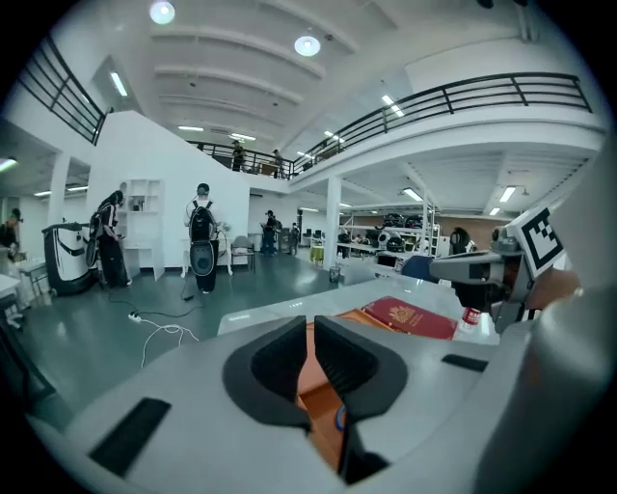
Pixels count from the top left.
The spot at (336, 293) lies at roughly 26 in from the camera.
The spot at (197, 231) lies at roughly 63 in from the camera.
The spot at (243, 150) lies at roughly 163 in from the camera.
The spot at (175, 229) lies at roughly 91 in from the camera.
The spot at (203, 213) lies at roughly 63 in from the camera.
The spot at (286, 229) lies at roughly 234 in from the camera.
